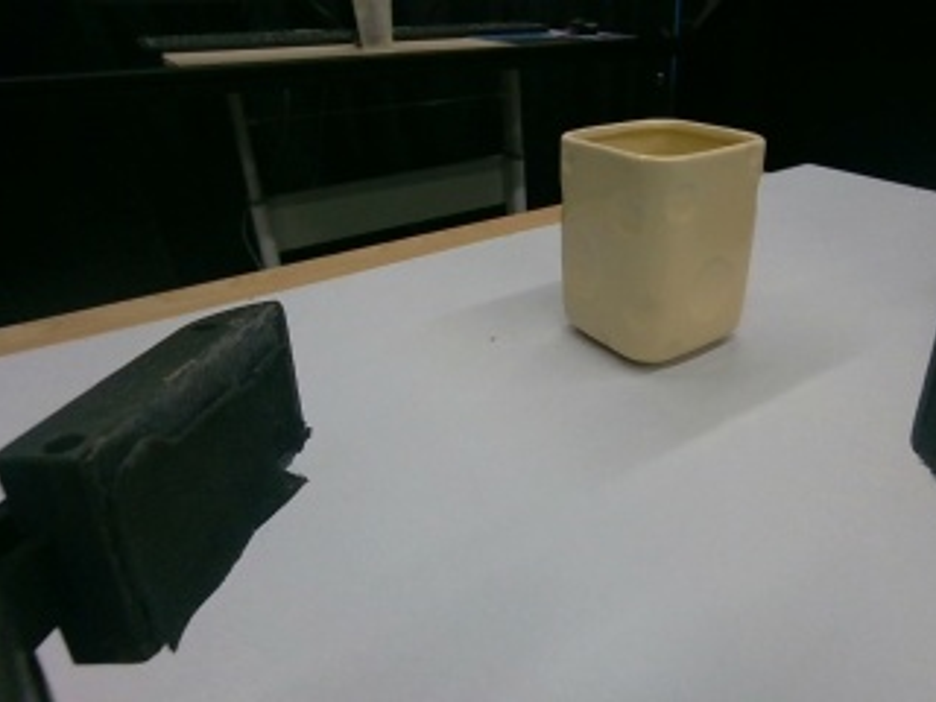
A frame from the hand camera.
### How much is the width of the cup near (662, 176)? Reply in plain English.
Maybe 9.6cm.

